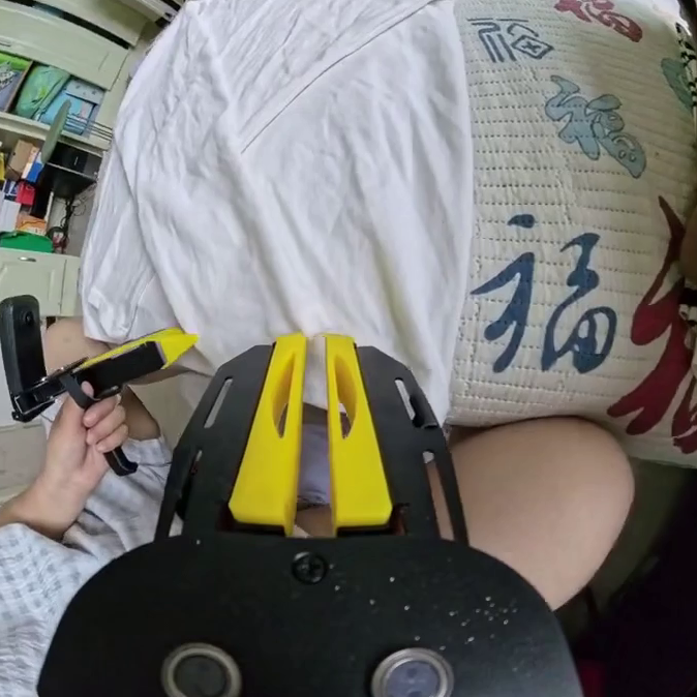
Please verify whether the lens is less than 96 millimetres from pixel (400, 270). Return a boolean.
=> false
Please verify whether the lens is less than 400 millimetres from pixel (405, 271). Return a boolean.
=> true
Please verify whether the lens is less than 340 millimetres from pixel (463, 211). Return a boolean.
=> true
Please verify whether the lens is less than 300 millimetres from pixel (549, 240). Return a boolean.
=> true
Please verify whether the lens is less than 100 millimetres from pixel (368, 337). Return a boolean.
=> false
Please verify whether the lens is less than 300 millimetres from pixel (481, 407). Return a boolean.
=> true
